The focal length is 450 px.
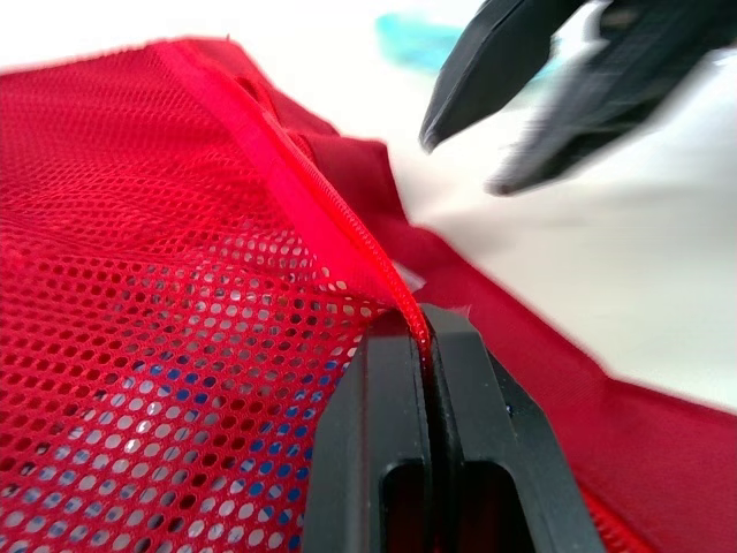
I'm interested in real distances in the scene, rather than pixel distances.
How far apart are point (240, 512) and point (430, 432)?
0.143 ft

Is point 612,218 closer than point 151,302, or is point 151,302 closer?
point 151,302

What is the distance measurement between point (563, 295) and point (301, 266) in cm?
8.8

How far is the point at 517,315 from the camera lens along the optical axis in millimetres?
145

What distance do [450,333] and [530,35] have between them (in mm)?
102

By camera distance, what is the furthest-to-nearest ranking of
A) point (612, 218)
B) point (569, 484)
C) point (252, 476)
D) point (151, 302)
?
point (612, 218)
point (151, 302)
point (252, 476)
point (569, 484)

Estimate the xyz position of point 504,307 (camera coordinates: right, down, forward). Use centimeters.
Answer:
(4.4, 1.0, 14.7)

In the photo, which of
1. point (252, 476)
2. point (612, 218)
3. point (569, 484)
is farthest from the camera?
point (612, 218)

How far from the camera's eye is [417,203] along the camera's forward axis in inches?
7.06

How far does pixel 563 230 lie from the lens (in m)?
0.167

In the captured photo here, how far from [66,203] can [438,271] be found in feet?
0.404

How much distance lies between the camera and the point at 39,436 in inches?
3.66

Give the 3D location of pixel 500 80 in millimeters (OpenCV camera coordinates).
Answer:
(38, -58, 132)

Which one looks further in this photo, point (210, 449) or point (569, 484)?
point (210, 449)

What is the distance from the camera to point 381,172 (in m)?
0.184

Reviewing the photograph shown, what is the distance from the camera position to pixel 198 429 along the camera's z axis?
9.5 centimetres

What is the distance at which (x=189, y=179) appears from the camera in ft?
0.489

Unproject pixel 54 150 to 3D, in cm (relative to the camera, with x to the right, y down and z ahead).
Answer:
(-11.6, -4.6, 16.2)

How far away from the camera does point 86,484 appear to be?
8.8 centimetres

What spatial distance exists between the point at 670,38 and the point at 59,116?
0.200 meters

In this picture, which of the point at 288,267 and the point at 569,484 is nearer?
the point at 569,484

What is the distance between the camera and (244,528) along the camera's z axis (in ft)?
0.268
